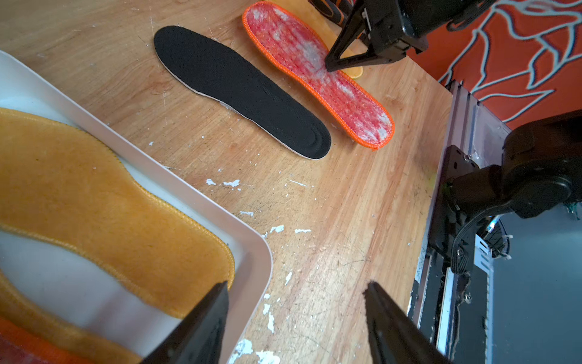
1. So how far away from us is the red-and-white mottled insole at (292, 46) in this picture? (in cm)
29.4 cm
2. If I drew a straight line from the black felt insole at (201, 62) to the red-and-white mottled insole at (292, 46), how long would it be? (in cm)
13.0 cm
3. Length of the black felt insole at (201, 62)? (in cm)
23.8 cm
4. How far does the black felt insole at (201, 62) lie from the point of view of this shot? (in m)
0.241 m
